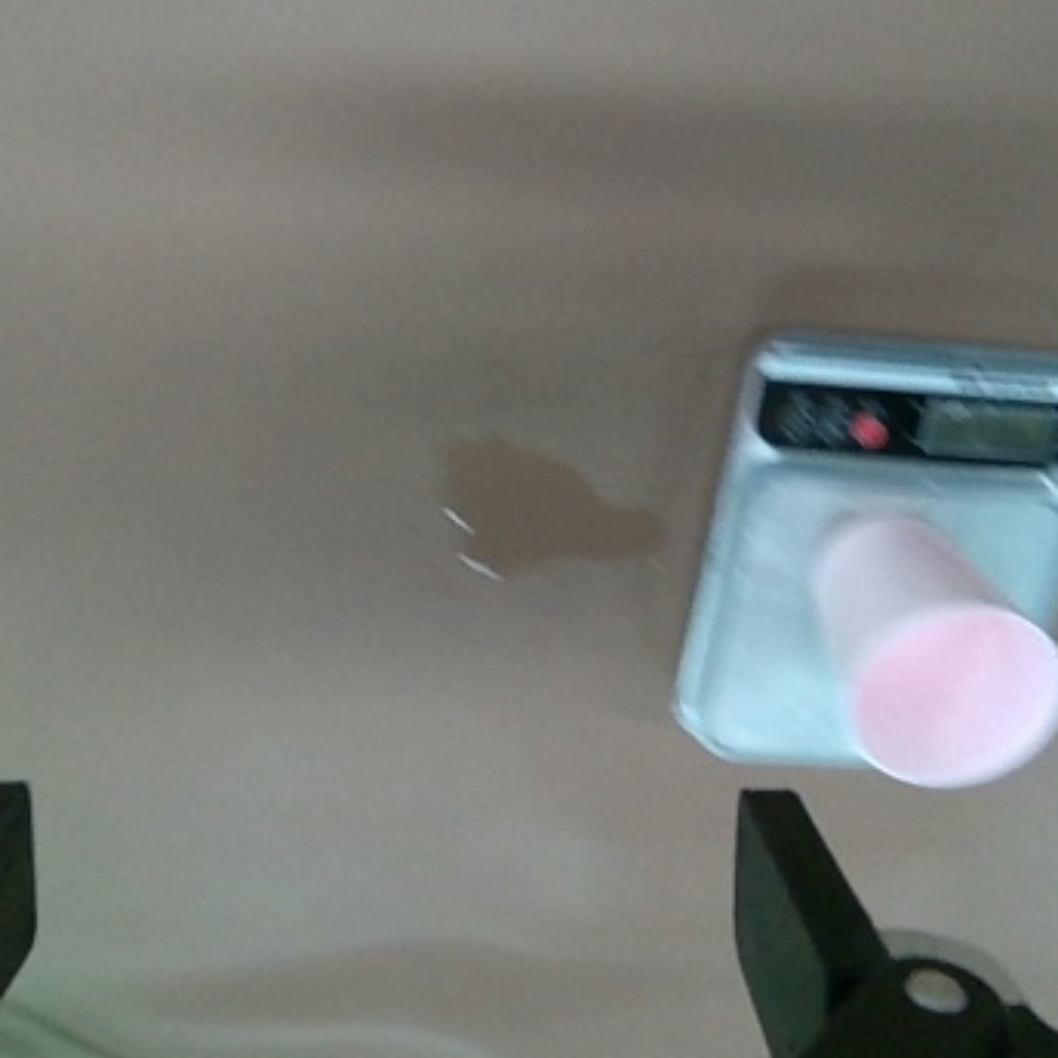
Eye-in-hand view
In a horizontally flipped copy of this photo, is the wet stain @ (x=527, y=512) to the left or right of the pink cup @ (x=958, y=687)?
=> right
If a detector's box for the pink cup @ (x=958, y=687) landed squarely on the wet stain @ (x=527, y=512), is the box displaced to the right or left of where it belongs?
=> left
